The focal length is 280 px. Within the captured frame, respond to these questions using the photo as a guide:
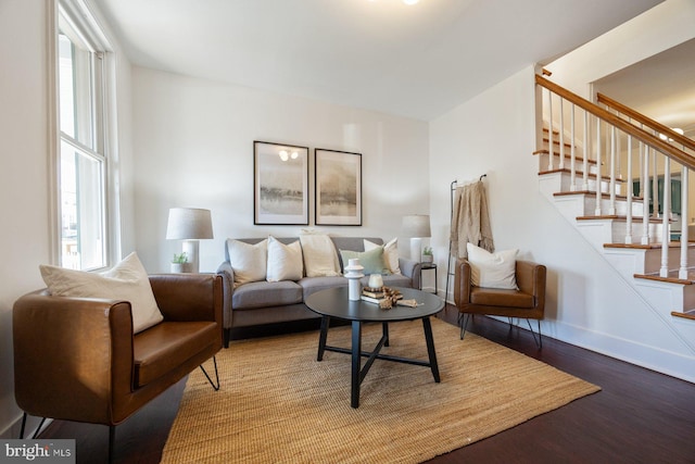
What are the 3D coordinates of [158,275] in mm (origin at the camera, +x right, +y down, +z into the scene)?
(-1188, 272, 1768)

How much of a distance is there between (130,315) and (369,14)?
2470mm

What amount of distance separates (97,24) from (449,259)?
4117 mm

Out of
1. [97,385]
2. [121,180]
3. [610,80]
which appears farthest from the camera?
[610,80]

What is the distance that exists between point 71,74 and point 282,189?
1.95 metres

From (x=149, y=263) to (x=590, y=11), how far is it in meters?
4.44

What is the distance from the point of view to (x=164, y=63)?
285 cm

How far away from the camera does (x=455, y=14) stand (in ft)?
7.07

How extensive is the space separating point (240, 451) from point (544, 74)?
13.2 feet

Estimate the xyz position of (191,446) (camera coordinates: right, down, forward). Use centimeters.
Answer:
(-70, 96, 127)

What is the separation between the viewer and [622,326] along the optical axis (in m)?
2.18

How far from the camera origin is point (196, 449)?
125 centimetres

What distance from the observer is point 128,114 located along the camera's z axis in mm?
2770

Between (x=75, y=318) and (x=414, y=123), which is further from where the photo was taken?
(x=414, y=123)

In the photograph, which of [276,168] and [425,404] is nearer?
[425,404]

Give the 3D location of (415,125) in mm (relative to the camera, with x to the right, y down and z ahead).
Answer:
(1023, -1604, 4250)

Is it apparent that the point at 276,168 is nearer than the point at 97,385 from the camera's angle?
No

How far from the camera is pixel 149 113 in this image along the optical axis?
294 cm

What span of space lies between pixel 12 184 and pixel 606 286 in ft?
12.6

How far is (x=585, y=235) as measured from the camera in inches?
95.3

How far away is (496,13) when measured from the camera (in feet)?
7.04

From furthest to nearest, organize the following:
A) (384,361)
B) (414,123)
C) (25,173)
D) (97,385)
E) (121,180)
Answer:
(414,123)
(121,180)
(384,361)
(25,173)
(97,385)

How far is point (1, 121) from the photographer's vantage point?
1250 mm
